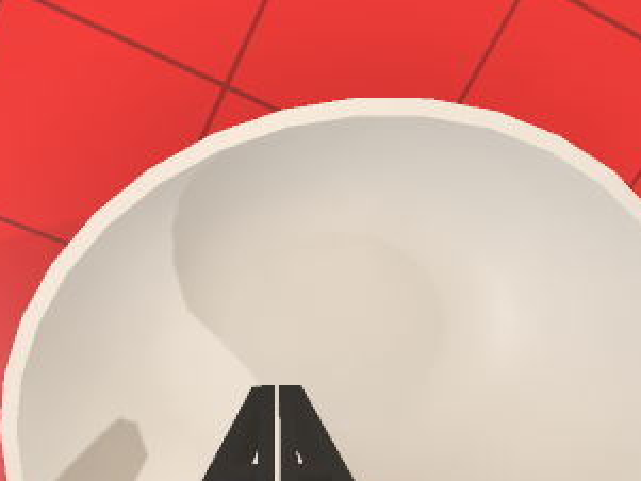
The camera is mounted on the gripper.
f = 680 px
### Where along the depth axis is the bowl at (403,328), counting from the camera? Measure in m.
0.177 metres.

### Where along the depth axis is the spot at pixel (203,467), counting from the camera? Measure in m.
0.176 metres.

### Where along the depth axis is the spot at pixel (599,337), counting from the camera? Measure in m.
0.159 metres.

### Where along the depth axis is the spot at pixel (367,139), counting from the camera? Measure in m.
0.134 metres.

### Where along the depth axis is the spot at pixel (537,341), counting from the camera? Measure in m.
0.171 metres.

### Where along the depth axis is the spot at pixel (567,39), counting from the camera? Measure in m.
0.156 metres.

